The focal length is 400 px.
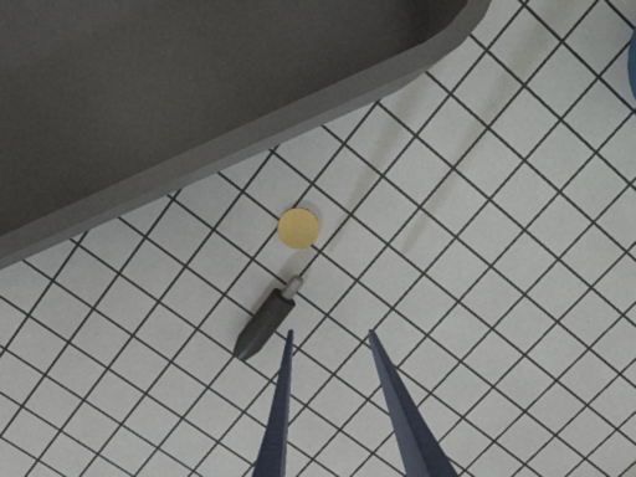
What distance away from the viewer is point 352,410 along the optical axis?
19.0cm

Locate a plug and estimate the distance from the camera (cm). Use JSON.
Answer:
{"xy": [267, 319], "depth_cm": 16.7}

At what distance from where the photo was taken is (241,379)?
18.6cm

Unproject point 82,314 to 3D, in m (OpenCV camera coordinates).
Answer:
(-0.106, 0.035, 0.179)

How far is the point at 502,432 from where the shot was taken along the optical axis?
7.58 inches

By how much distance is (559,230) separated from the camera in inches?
6.77

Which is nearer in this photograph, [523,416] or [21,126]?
[21,126]

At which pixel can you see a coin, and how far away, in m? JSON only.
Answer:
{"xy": [298, 227], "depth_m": 0.169}

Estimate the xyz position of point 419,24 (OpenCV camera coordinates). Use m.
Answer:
(0.039, -0.082, 0.152)

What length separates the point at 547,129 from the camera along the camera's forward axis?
16.3cm

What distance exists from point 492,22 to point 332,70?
65 millimetres

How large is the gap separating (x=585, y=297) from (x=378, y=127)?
121 millimetres

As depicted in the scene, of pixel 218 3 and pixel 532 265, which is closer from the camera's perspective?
pixel 218 3

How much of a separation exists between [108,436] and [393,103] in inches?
7.99

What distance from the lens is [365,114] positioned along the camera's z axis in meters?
0.162

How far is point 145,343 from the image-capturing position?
18.2 cm

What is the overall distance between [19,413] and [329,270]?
0.164 m

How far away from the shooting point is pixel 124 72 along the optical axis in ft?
0.508
